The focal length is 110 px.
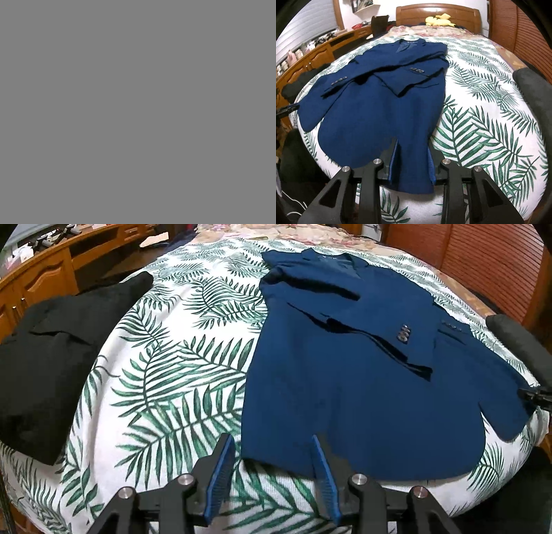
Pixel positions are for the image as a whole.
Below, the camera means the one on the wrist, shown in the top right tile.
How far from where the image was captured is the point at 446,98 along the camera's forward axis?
0.620 feet

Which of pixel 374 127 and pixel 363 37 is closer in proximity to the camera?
pixel 374 127

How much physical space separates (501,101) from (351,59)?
700mm

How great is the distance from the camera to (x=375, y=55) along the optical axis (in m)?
0.40

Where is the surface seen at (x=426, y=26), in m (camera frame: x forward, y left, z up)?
(1.143, -0.219, 1.276)

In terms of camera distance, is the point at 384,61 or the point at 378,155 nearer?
the point at 378,155

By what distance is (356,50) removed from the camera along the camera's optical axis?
67.1 centimetres

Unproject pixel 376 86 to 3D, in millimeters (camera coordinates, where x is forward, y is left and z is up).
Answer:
(217, 76, 62)

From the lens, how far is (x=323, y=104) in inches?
8.04

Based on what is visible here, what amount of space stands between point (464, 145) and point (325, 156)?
21.9 centimetres

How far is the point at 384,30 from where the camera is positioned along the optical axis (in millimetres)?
1227

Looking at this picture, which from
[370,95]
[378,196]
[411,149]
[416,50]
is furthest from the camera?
[416,50]

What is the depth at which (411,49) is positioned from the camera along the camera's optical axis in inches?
16.95

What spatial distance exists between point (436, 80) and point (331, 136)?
0.23m

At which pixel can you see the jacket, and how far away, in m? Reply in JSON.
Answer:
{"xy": [382, 103], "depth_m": 0.179}

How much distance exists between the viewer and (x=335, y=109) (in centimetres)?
18.3

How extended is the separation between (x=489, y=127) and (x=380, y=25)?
5.658 feet

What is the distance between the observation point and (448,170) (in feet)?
0.22
